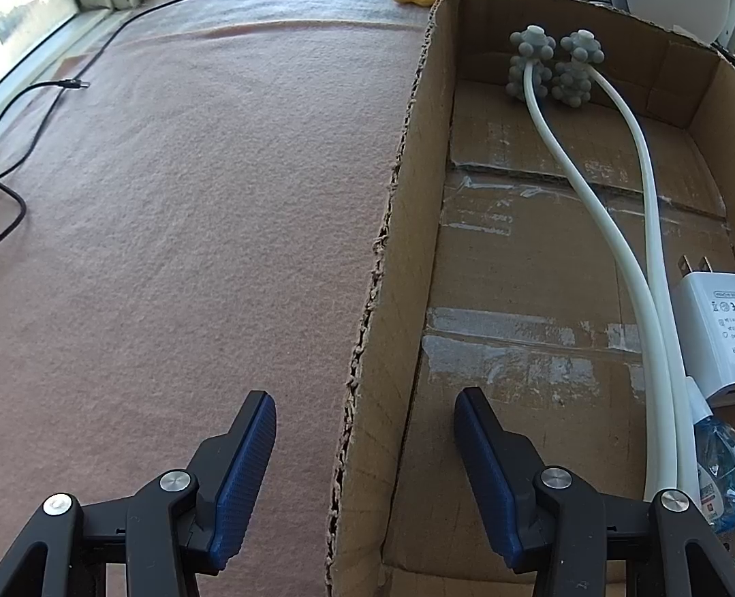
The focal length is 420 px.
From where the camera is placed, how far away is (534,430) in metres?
0.123

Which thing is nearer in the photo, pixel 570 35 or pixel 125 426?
pixel 125 426

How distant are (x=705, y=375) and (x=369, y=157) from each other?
170mm

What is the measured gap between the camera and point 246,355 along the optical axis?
5.80 inches

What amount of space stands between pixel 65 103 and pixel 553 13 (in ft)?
1.218

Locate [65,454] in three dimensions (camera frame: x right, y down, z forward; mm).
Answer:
(-122, 64, 129)

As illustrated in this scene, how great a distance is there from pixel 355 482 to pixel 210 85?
260 millimetres

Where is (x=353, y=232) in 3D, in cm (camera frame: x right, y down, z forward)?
(-0.6, -2.7, 17.0)

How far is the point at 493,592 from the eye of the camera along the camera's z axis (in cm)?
9.7

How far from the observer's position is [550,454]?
0.118 m

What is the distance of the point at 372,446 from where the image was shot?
85 mm

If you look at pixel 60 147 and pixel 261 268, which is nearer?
pixel 261 268

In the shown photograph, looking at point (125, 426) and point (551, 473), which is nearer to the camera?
point (551, 473)

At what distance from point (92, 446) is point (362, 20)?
0.325 metres

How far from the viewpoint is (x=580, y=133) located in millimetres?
187

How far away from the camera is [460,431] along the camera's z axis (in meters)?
0.111

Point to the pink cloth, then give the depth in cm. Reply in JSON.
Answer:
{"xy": [169, 220], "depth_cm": 18.2}

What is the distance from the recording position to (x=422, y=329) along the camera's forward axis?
0.472 feet
